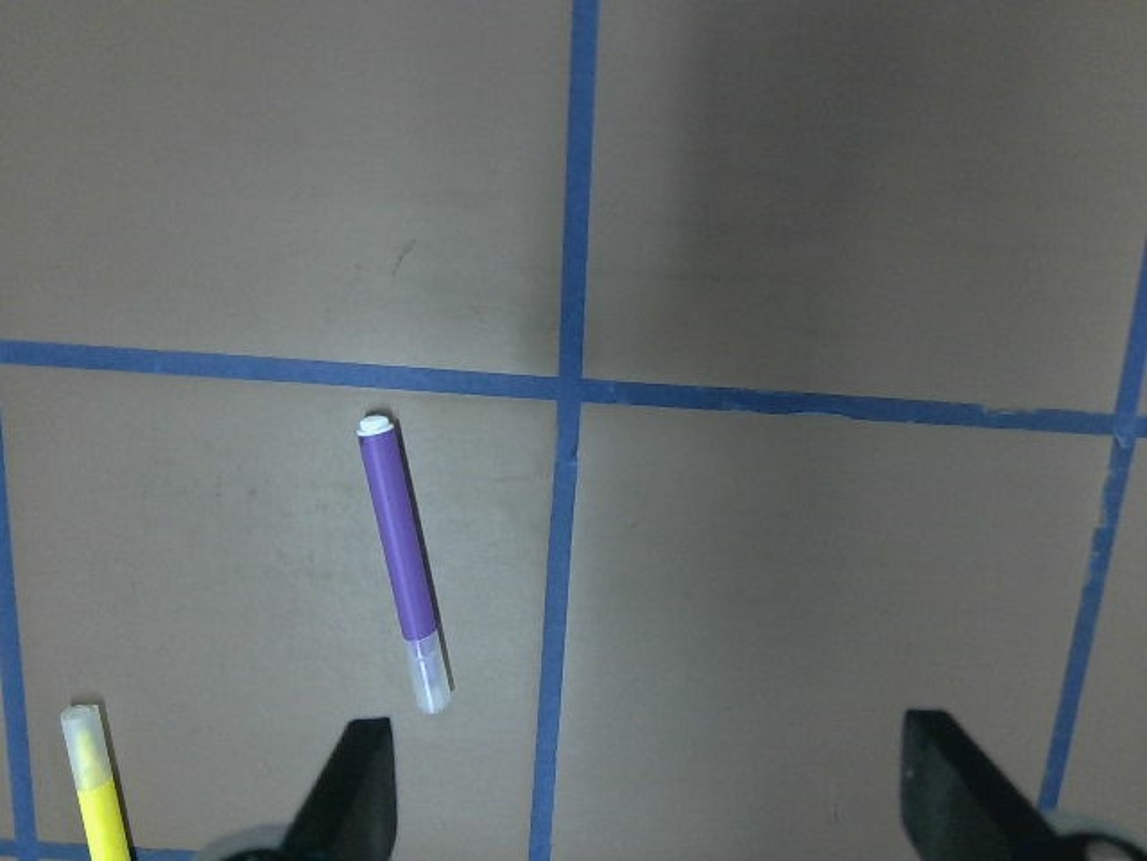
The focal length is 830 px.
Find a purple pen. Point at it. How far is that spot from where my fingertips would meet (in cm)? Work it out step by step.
Where the fingertips would meet: pixel (642, 732), depth ~ 16.0 cm
Purple pen: pixel (388, 483), depth ~ 34.4 cm
Ahead = object depth - fingertip depth = 34.4 - 16.0 = 18.4 cm
Right of the fingertips ~ -9.1 cm
Down from the fingertips ~ -3.7 cm
Total distance = sqrt(ahead**2 + right**2 + down**2) = sqrt(18.4**2 + (-9.1)**2 + (-3.7)**2) = 20.9 cm
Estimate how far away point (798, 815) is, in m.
0.40
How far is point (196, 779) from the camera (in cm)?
38.7
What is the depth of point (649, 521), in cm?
36.3
